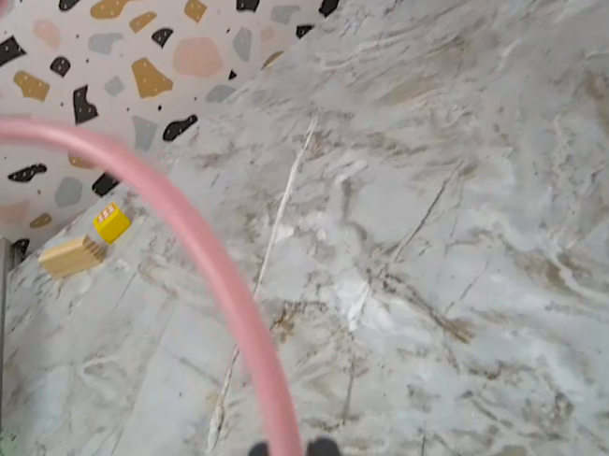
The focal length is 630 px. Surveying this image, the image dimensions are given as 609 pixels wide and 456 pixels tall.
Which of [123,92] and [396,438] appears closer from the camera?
[396,438]

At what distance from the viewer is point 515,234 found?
404 millimetres

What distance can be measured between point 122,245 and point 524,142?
38.9 centimetres

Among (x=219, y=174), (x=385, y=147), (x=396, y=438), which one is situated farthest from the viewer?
(x=219, y=174)

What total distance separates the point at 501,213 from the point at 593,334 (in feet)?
0.33

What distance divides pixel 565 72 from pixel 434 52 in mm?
133

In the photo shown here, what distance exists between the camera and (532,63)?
49.1 centimetres

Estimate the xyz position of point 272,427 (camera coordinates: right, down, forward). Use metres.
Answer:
(-0.004, 0.023, 0.087)

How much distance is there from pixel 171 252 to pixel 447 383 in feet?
0.97

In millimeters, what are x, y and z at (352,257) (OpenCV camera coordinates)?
(34, 17, 463)

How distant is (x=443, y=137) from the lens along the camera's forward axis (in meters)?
0.49

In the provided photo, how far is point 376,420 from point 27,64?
0.55 metres

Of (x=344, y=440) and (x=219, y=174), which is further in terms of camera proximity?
(x=219, y=174)

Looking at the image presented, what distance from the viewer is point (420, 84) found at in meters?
0.55

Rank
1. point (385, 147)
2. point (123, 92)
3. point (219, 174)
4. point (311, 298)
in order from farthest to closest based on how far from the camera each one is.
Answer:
point (123, 92) > point (219, 174) > point (385, 147) > point (311, 298)

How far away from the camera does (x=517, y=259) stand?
39.4 cm

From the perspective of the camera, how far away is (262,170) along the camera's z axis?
0.59m

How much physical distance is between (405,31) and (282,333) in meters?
0.32

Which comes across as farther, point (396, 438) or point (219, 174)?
point (219, 174)

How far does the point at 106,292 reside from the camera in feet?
1.95

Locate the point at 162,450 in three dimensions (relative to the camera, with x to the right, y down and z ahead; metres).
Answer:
(-0.095, 0.134, 0.446)

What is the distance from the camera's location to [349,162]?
1.736 ft

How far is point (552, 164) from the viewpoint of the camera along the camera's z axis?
1.389 feet
